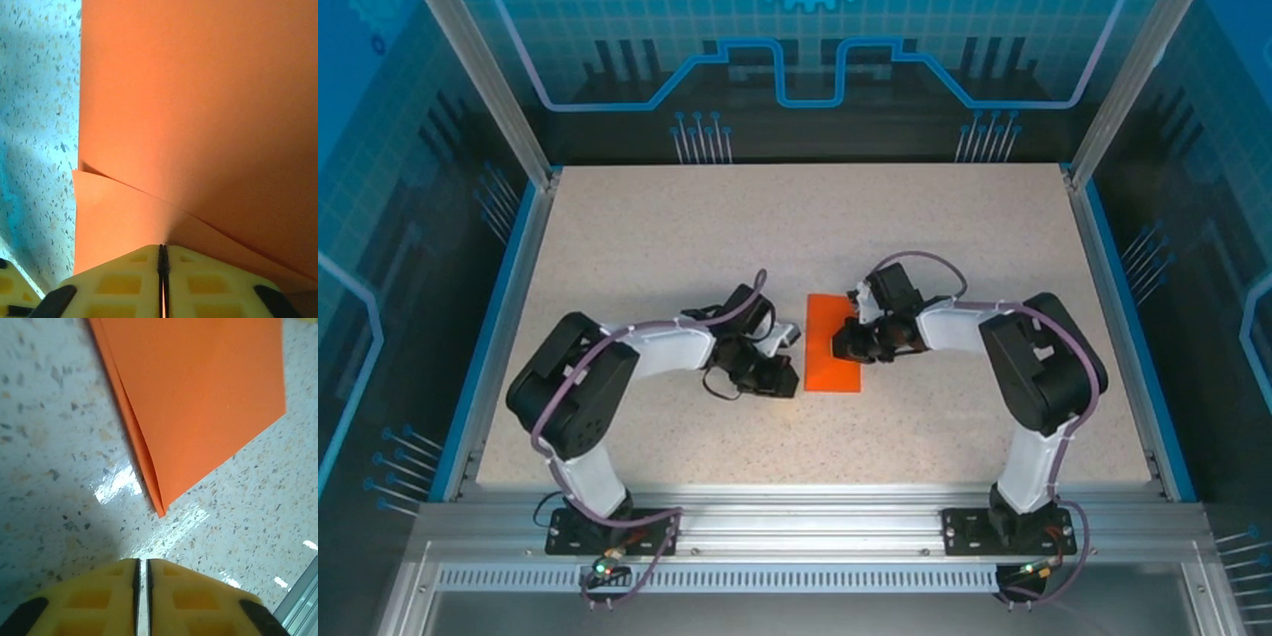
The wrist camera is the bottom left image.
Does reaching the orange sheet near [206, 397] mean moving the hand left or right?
Right
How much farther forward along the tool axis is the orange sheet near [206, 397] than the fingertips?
3.9 cm
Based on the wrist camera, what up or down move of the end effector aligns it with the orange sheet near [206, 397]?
Up 5.4 cm
